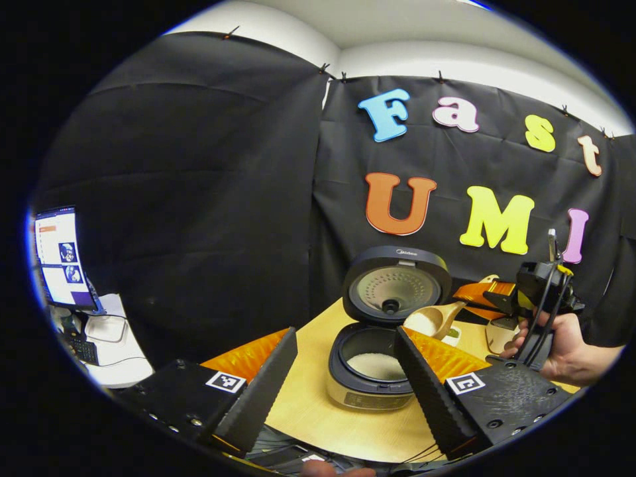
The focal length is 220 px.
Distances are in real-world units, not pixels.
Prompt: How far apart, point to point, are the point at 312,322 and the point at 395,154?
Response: 869 mm

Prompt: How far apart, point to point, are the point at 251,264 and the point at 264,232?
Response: 158 mm

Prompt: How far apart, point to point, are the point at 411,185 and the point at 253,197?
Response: 663 mm

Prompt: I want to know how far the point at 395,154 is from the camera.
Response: 852 mm

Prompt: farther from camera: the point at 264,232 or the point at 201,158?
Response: the point at 264,232

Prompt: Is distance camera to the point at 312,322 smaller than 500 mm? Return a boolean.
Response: false

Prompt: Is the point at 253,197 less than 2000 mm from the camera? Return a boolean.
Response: true

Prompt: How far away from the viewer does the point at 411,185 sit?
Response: 837 mm

